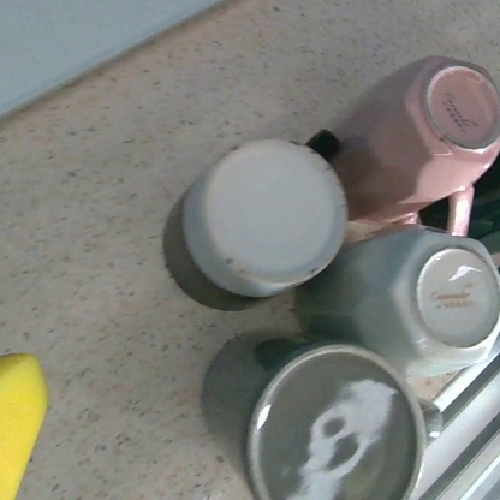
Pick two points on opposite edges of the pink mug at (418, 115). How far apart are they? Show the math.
True span ≈ 8.0 cm
Opposite edges: (417, 62), (422, 208)
Apparent span = √((422 - 417)² + (208 - 62)²) = 146 px
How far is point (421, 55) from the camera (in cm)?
37.1
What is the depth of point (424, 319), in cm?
20.4
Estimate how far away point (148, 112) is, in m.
0.30
